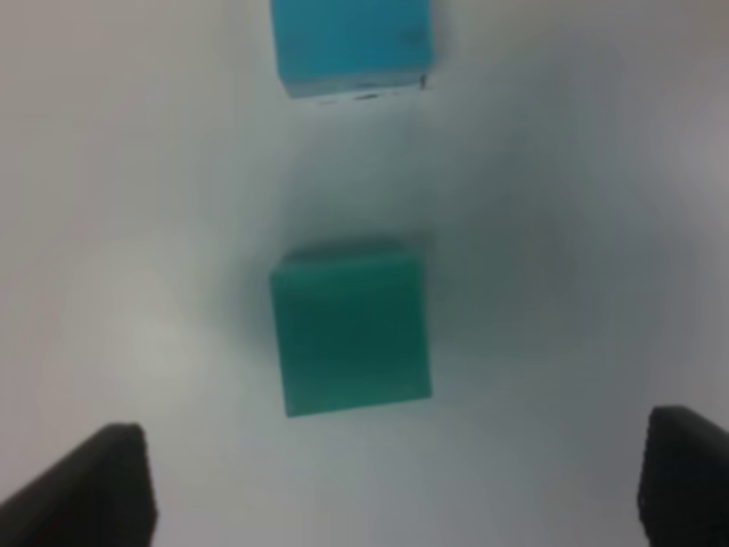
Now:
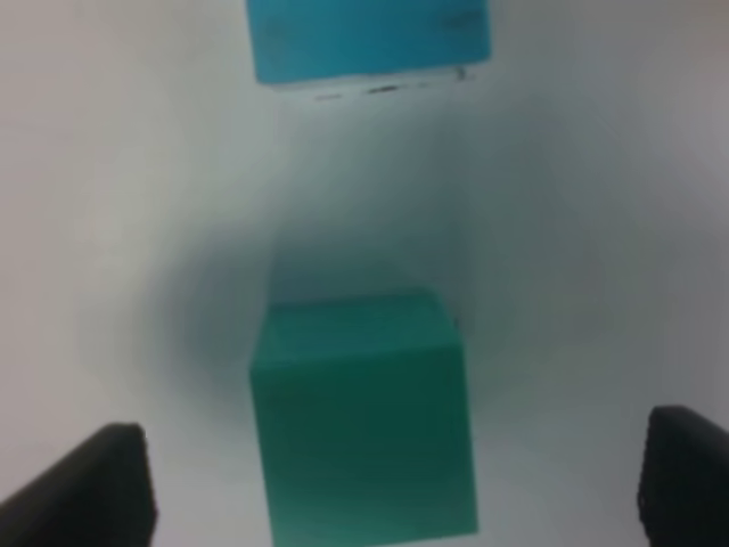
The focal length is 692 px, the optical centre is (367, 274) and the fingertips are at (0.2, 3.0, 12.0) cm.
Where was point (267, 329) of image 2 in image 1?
[284, 261]
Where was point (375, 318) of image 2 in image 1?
[360, 255]
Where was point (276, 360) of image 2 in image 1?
[288, 271]
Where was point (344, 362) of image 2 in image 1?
[337, 270]
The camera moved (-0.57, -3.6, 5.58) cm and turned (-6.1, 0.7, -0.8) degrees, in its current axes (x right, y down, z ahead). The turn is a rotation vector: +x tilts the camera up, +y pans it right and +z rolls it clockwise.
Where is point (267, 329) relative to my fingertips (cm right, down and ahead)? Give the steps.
Match in image 1: (284, 261)
Lens distortion: small
Corrected for the turn = (284, 261) rotated by (6.1, -0.7, 0.8) degrees = (275, 186)
Disparity in y = 186 - 329 = -143 px
Pixels from centre = 186 - 274 = -88 px
Depth = (focal length × move down - pixels from centre × move ahead) / disparity = (692 × (-3.6) - (-88) × 5.58) / (-143) = (-2491.2 - (-491.04)) / (-143) = -2000.16 / (-143) = 14.0 cm
Right of the camera = (x - centre x) × depth / focal length = (267 - 367) × 14.0 / 692 = -2.0 cm
Down from the camera = (y - centre y) × depth / focal length = (329 - 274) × 14.0 / 692 = 1.1 cm
From the fingertips = (right, down, depth) - fingertips = (-2.0, 1.1, 14.0) - (0.2, 3.0, 12.0) = (-2.2, -1.9, 2.0) cm
Is that point where the fingertips would close? no
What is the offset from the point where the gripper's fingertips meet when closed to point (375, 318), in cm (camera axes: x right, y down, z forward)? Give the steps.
Match in image 1: (360, 255)
Lens distortion: small
Corrected for the turn = (360, 255) rotated by (6.1, -0.7, 0.8) degrees = (352, 181)
Disparity in y = 181 - 318 = -137 px
Pixels from centre = 181 - 274 = -93 px
Depth = (focal length × move down - pixels from centre × move ahead) / disparity = (692 × (-3.6) - (-93) × 5.58) / (-137) = (-2491.2 - (-518.94)) / (-137) = -1972.26 / (-137) = 14.4 cm
Right of the camera = (x - centre x) × depth / focal length = (375 - 367) × 14.4 / 692 = 0.2 cm
Down from the camera = (y - centre y) × depth / focal length = (318 - 274) × 14.4 / 692 = 0.9 cm
From the fingertips = (right, down, depth) - fingertips = (0.2, 0.9, 14.4) - (0.2, 3.0, 12.0) = (0.0, -2.1, 2.4) cm
Is that point where the fingertips would close? no
